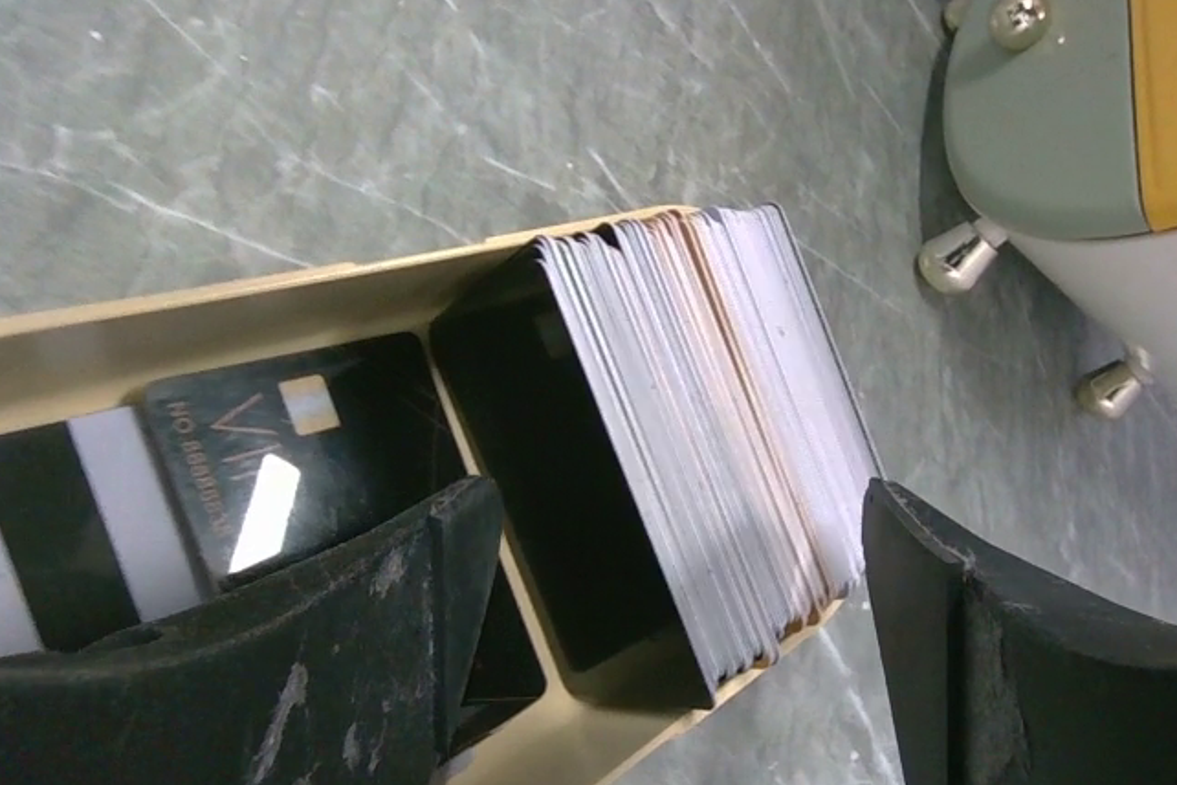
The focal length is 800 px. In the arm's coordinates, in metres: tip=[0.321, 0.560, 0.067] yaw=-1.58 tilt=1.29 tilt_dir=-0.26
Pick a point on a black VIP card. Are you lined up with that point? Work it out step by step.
Black VIP card: pixel (303, 439)
Where the gripper would land, going straight down: (678, 499)
Offset right in the image ≈ -0.055 m
Offset up in the image ≈ 0.010 m
Image right, in the arm's axes = (cos(yaw), sin(yaw)) = (cos(-1.58), sin(-1.58)) = (-0.009, -1.000)
Image up, in the arm's axes = (-sin(yaw), cos(yaw)) = (1.000, -0.009)
Move = offset right * image right + offset up * image up = -0.055 * (-0.009, -1.000) + 0.010 * (1.000, -0.009) = (0.010, 0.055) m
Target = tip + move = (0.321, 0.560) + (0.010, 0.055) = (0.331, 0.615) m
Length of the move = sqrt(0.010^2 + 0.055^2) = 0.056 m
Lined up (within 0.02 m)? 0.056 >= 0.02, so no
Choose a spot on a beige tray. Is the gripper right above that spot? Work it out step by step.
Beige tray: pixel (39, 367)
Where the gripper would land, going straight down: (678, 499)
Offset right in the image ≈ -0.096 m
Offset up in the image ≈ 0.010 m
Image right, in the arm's axes = (cos(yaw), sin(yaw)) = (cos(-1.58), sin(-1.58)) = (-0.009, -1.000)
Image up, in the arm's axes = (-sin(yaw), cos(yaw)) = (1.000, -0.009)
Move = offset right * image right + offset up * image up = -0.096 * (-0.009, -1.000) + 0.010 * (1.000, -0.009) = (0.011, 0.096) m
Target = tip + move = (0.321, 0.560) + (0.011, 0.096) = (0.332, 0.656) m
Length of the move = sqrt(0.011^2 + 0.096^2) = 0.097 m
Lined up (within 0.02 m)? 0.097 >= 0.02, so no
